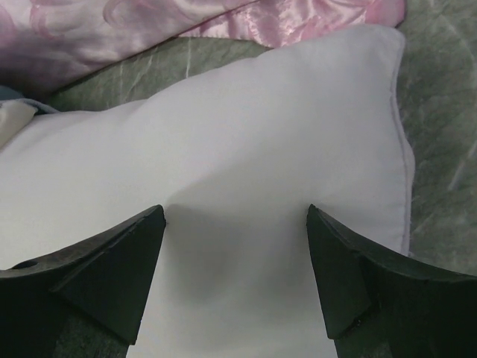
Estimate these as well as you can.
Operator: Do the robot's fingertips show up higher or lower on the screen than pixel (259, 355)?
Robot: higher
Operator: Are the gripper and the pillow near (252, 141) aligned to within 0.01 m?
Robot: no
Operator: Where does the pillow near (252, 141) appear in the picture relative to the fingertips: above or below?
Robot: above
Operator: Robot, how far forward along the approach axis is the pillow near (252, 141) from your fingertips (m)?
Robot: roughly 0.028 m
